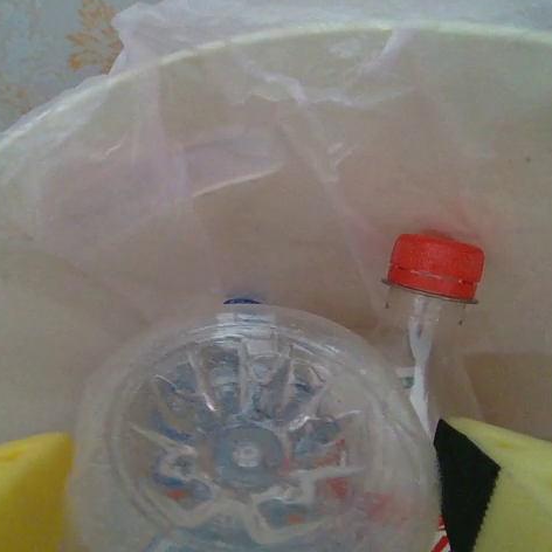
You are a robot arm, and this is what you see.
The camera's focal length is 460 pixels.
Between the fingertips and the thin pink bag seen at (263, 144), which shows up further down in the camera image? the fingertips
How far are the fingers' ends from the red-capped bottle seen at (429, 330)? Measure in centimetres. 9.2
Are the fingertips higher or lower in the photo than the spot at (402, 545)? higher
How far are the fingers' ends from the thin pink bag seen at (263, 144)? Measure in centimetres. 7.9
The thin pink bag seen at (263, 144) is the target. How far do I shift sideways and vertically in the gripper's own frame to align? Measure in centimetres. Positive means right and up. [0.3, 4.8]
